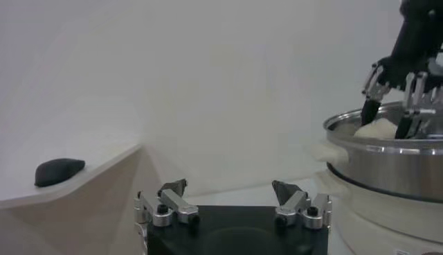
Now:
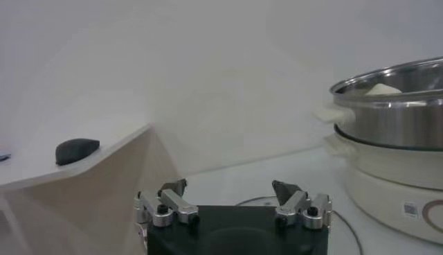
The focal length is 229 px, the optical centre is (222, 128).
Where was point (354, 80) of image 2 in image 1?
[347, 115]
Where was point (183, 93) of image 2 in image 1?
[177, 116]
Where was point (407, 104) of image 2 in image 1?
[400, 151]
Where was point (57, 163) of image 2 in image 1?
[37, 185]
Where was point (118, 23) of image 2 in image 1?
[116, 43]
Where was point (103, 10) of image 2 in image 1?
[103, 29]
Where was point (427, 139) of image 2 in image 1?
[422, 188]
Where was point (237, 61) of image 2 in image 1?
[232, 87]
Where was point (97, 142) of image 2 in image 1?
[83, 162]
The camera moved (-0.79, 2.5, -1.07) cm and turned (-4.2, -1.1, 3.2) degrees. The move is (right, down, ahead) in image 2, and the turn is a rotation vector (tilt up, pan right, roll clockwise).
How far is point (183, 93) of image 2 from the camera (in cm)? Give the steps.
Same point in image 1: (177, 116)
Lens distortion: small
Without the rotation = (177, 116) rotated by (4.2, 1.1, -3.2) degrees = (180, 102)
Parallax in y = 102 - 93 = 9 px, too small to triangulate
Depth ≈ 70.7 cm
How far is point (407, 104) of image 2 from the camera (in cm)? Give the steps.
Same point in image 1: (400, 151)
Lens distortion: small
Without the rotation = (400, 151) rotated by (4.2, 1.1, -3.2) degrees = (407, 124)
Parallax in y = 124 - 104 = 20 px
Pixels from centre = 124 - 128 = -4 px
Depth = (focal length · move down - pixels from centre · move ahead) / parallax = (229 · 2.5 - (-4) · (-1.07)) / 20 = (572.5 - 4.28) / 20 = 568.22 / 20 = 28.4 cm
